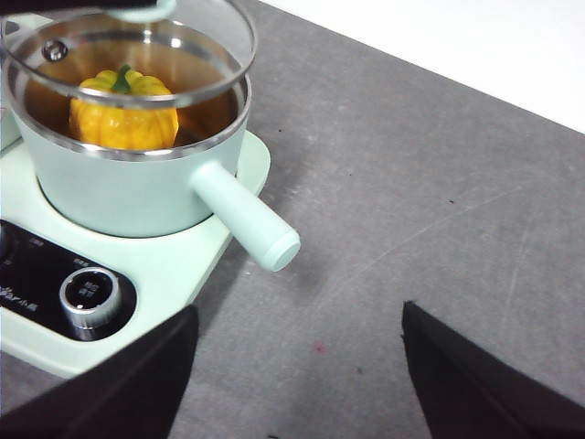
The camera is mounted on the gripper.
If you counted objects on each side of the photo's vertical midline, which side's count, left or right, would include the yellow pumpkin at column 122, row 128?

left

Which side of centre, right or left, is the only one the lid at column 196, row 45 is absent from?

right

From the wrist camera's view, on which side of the gripper, right or left, could another object sit while sharing the yellow pumpkin at column 122, row 128's side?

left

